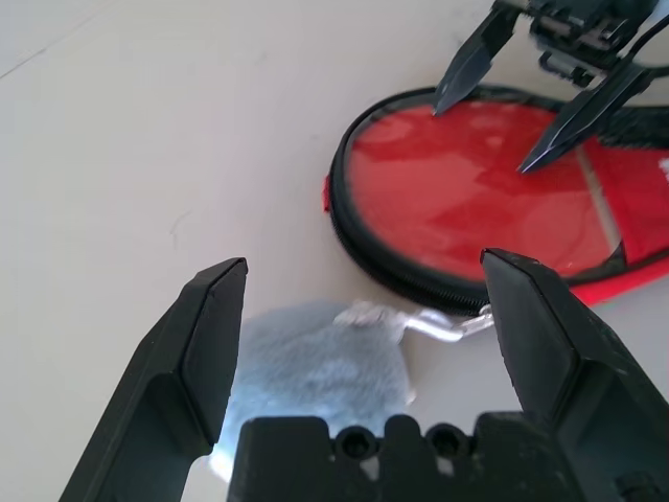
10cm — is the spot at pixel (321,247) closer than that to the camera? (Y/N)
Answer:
N
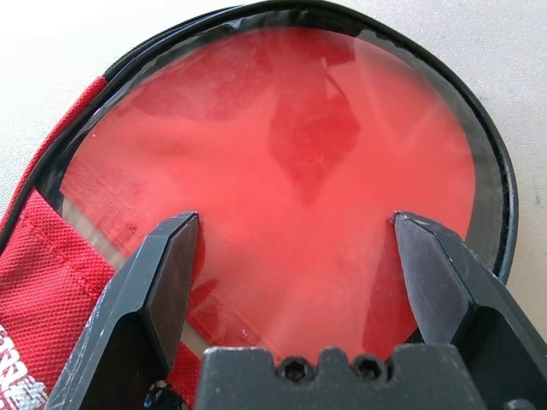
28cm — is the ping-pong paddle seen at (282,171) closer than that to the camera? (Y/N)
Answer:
Y
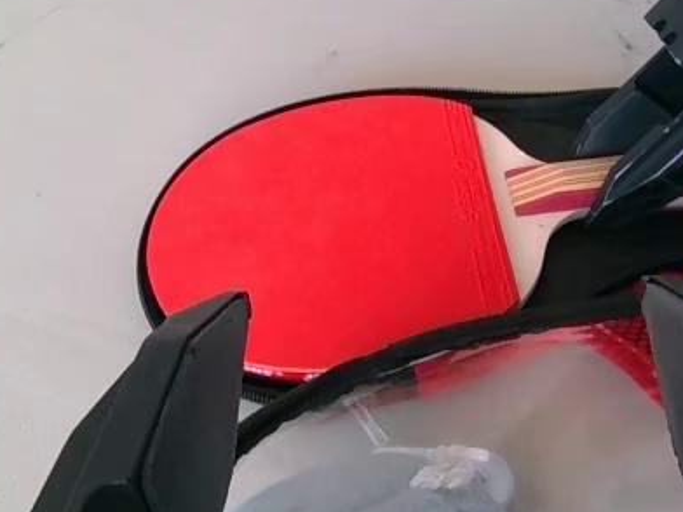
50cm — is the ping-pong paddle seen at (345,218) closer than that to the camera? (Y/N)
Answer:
Y
